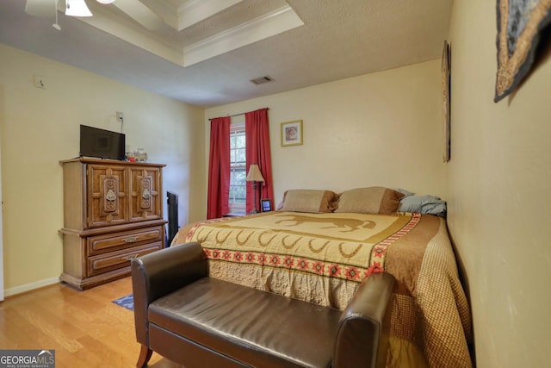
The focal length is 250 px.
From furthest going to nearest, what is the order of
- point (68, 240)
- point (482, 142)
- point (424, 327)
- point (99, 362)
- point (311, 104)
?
1. point (311, 104)
2. point (68, 240)
3. point (99, 362)
4. point (424, 327)
5. point (482, 142)

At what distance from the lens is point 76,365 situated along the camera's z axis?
1.46 m

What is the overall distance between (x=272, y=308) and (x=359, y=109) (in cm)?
284

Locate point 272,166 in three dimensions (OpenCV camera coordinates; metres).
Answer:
(-0.05, -0.28, 3.98)

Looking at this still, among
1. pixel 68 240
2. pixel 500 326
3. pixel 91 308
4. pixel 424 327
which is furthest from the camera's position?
pixel 68 240

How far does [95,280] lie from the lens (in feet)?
8.59

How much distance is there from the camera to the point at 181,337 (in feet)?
4.06

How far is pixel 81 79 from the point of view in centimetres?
299

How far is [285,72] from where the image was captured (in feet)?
10.4

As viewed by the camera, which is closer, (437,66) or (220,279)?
(220,279)

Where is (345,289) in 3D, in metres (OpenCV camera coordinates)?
(0.36, 0.54, 1.27)

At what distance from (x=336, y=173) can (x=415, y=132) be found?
3.53 ft

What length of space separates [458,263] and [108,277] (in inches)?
128

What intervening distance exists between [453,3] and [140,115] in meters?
3.78

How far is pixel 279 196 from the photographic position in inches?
154

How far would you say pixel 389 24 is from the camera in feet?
7.26

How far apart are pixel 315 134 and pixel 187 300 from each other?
2846 millimetres

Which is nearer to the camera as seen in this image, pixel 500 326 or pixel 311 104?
pixel 500 326

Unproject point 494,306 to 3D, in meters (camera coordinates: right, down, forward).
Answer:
(0.62, 0.35, 0.70)

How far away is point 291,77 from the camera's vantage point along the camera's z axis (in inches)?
131

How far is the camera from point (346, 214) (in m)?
2.69

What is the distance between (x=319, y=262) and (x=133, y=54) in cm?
286

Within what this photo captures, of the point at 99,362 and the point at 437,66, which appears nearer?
the point at 99,362
